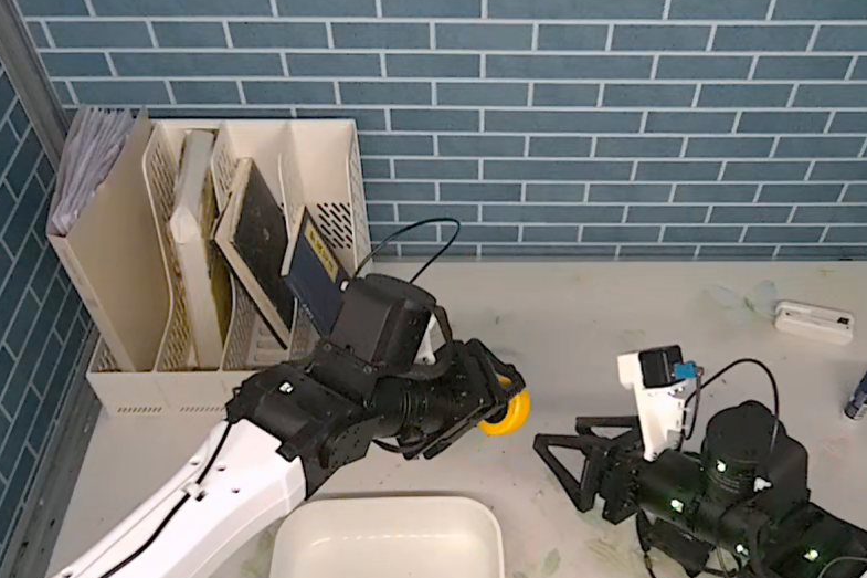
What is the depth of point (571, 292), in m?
1.206
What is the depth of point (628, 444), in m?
0.675
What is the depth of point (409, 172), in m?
1.147
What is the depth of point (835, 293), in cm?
121.6
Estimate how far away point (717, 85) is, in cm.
104.5
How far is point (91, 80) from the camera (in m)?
1.031
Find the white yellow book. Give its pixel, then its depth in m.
(200, 229), 0.898 m
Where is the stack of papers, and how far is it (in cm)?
(97, 137), 94.4 cm
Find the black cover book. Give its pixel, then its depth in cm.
(252, 238), 100.9 cm
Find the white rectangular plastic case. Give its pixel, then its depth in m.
(825, 324), 1.138 m
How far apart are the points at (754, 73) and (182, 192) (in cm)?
71.5
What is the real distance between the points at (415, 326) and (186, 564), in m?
0.225
